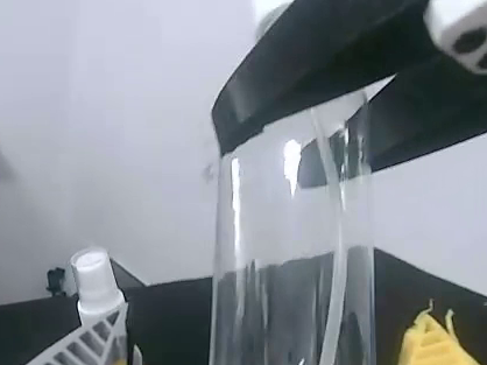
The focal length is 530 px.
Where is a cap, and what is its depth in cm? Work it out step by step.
Position in the image: (101, 297)
Opposite edges: (78, 287), (113, 276)
Apparent size = sqrt((113 - 78)**2 + (287 - 276)**2) = 37 px
Actual size ~ 1.5 cm
Depth = focal length * actual size / apparent size = 530 * 1.5 / 37 = 21.5 cm
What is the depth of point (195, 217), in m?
1.220
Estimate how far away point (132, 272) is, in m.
1.496
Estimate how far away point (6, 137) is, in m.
1.617
